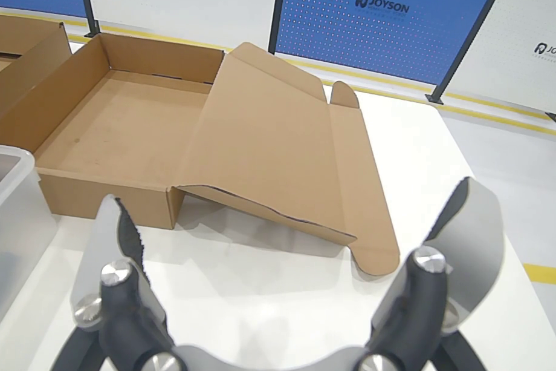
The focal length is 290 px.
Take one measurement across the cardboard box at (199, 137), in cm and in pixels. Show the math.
Physical size ≈ 47.7 cm
Opposite edges: (17, 102), (376, 171)
Size in the image = √((376 − 17)² + (171 − 102)²) = 366 px
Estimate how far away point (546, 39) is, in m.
2.01
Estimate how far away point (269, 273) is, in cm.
29.8
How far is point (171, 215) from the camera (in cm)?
29.6
